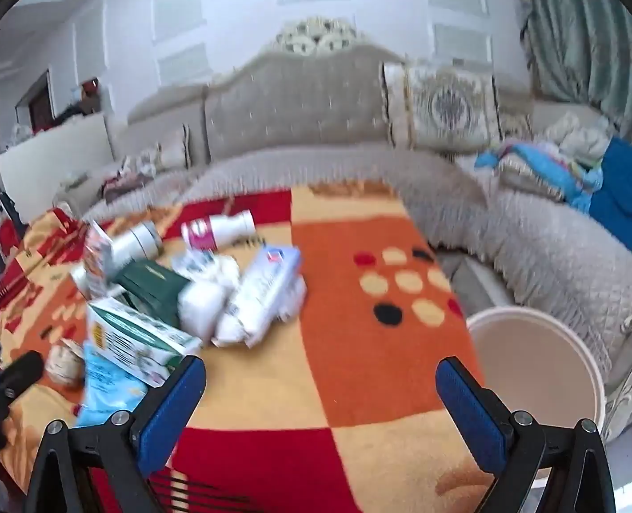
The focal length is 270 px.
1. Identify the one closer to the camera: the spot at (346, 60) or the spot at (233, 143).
spot at (346, 60)
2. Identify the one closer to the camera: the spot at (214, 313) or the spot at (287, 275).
spot at (214, 313)
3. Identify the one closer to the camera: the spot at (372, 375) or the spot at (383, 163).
spot at (372, 375)
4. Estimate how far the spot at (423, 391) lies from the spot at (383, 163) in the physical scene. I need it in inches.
41.5
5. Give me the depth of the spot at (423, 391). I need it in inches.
7.3
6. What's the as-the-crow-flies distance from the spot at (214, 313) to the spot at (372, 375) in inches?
5.8
